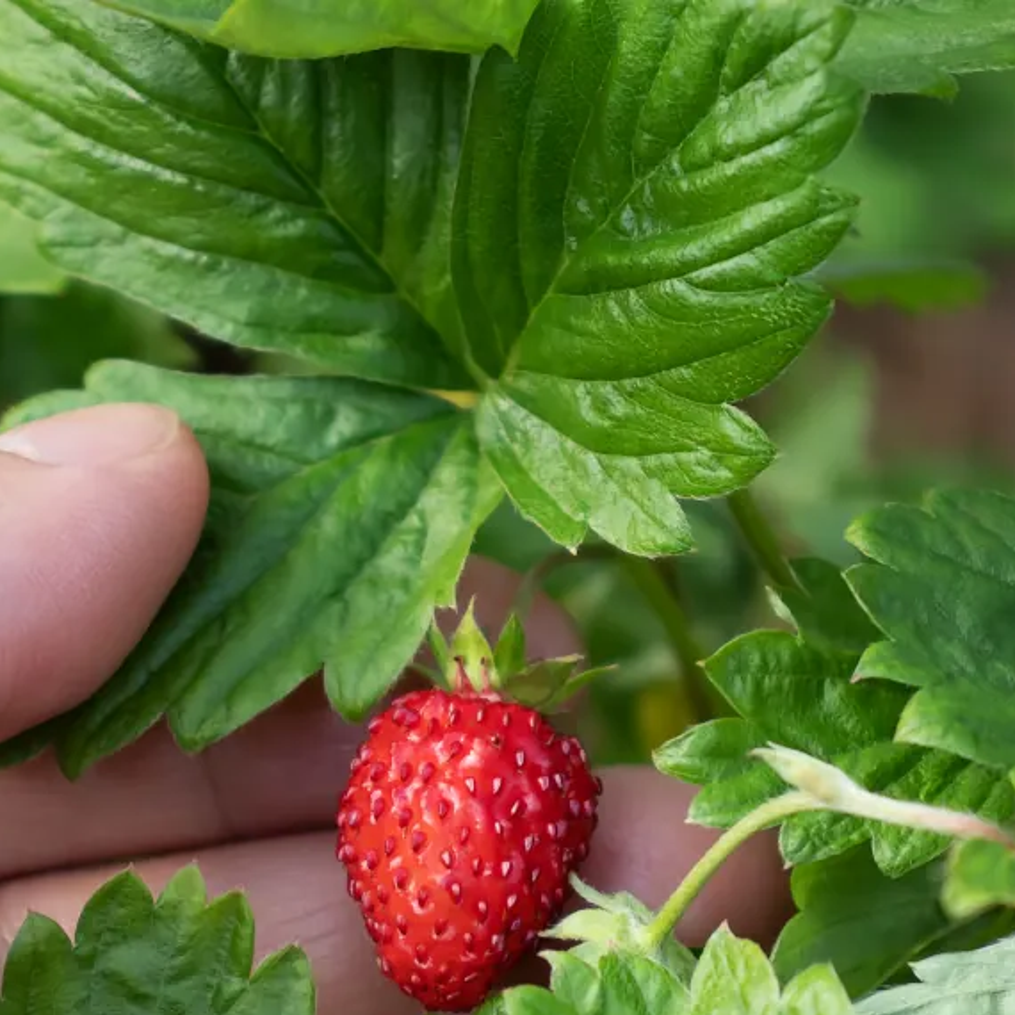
camera to the ripe strawberry in palm located at (463,820) distance pls
Use inches. No need to be exact.
Answer:
9 inches
Wider than 0.37 inches? I mean the ripe strawberry in palm located at (463,820).
Answer:
yes
